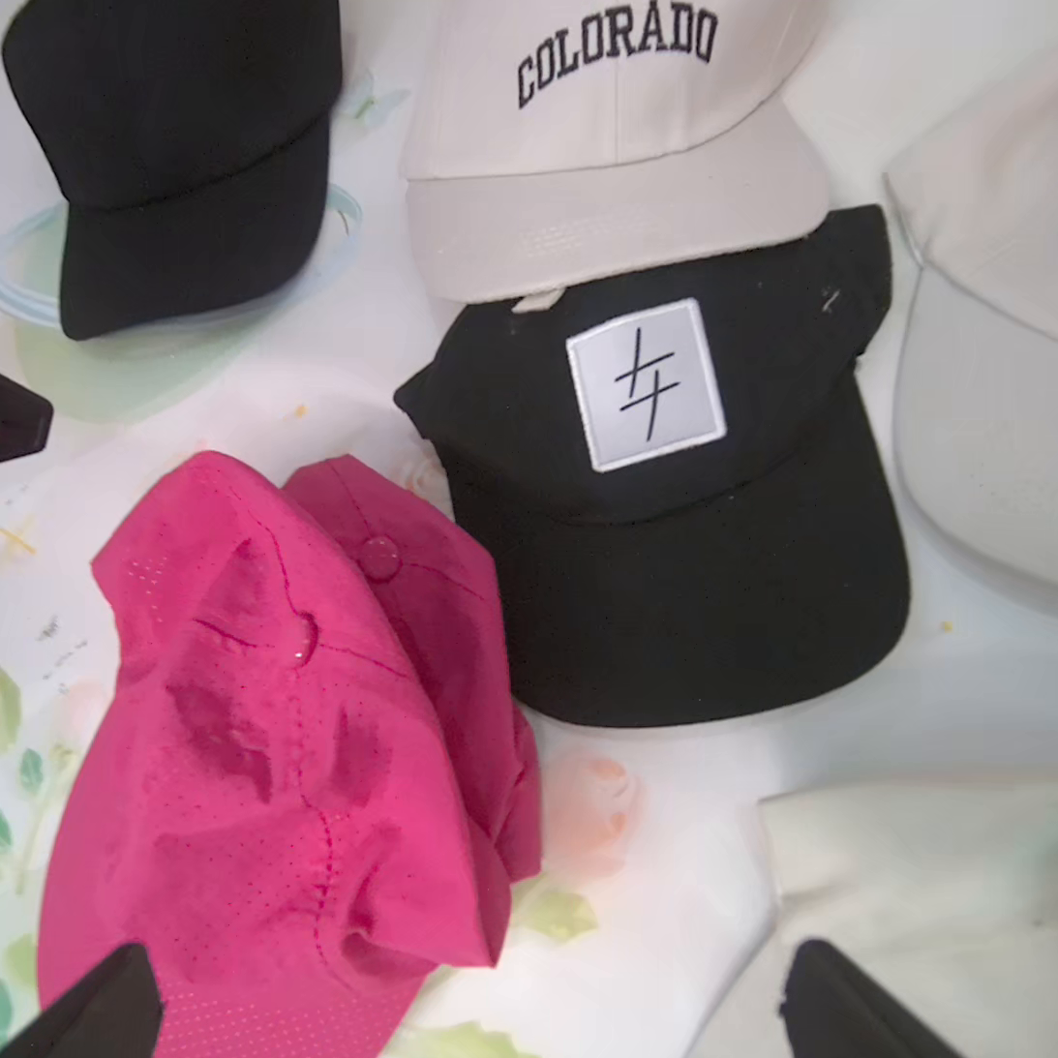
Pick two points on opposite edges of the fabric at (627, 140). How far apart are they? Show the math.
Actual size ~ 18.4 cm
Opposite edges: (406, 146), (803, 136)
Size in the image = sqrt((803 - 406)**2 + (146 - 136)**2) = 397 px
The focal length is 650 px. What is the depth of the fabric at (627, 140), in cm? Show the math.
Distance from the camera = focal length * actual size / size in the image = 650 * 18.4 / 397 = 30.1 cm
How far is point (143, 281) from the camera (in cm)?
35.9
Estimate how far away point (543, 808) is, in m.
0.252
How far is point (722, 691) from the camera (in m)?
0.226
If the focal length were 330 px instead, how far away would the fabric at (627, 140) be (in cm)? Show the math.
Distance from the camera = focal length * actual size / size in the image = 330 * 18.4 / 397 = 15.3 cm
